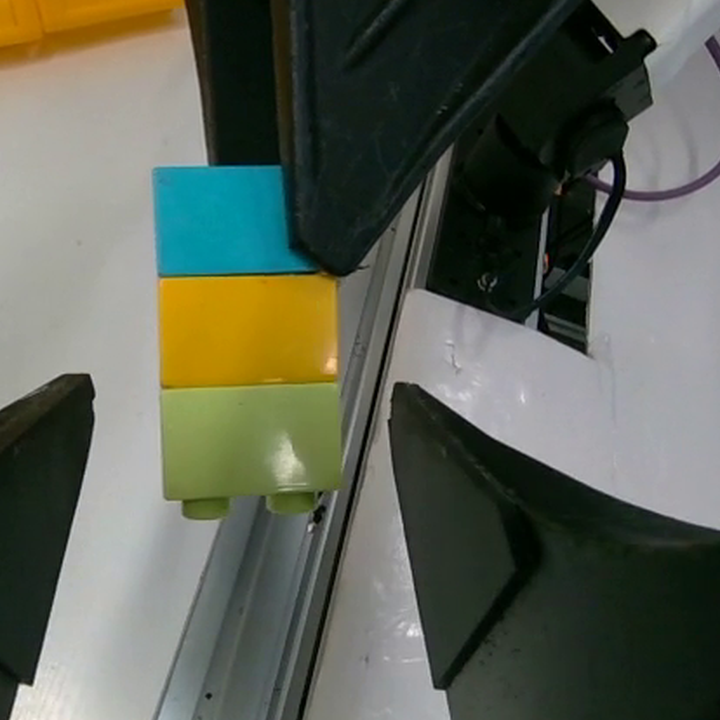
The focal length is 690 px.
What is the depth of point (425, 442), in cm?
11.4
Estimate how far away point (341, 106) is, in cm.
11.6
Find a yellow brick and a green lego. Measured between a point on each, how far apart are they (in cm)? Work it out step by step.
Yellow brick: at (232, 331), depth ≈ 11.8 cm
Green lego: at (266, 440), depth ≈ 11.8 cm
Gap across the image ≈ 2.0 cm
Depth gap = 11.8 - 11.8 = 0.0 cm
Total distance = sqrt(gap across the image^2 + depth gap^2) = sqrt(2.0^2 + 0.0^2) = 2.0 cm
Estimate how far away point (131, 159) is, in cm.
45.4
